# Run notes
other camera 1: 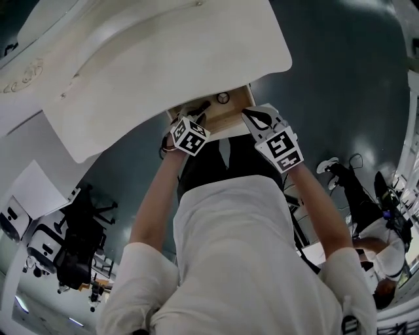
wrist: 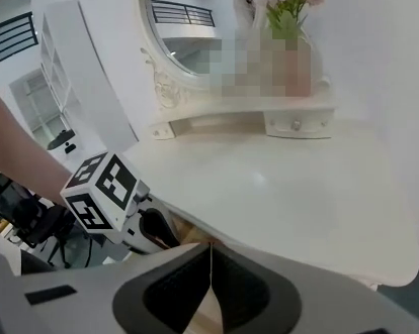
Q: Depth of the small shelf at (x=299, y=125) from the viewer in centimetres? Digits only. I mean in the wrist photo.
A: 34.5
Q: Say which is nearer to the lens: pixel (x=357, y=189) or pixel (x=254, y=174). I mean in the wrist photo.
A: pixel (x=357, y=189)
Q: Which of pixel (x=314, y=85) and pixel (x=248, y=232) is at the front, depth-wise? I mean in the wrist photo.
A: pixel (x=248, y=232)
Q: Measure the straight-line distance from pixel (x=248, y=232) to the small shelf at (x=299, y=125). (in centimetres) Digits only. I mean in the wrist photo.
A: 29.1
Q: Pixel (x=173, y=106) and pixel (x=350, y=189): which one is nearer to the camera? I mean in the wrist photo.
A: pixel (x=350, y=189)
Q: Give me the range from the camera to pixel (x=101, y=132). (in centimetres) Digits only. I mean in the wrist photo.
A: 97.7
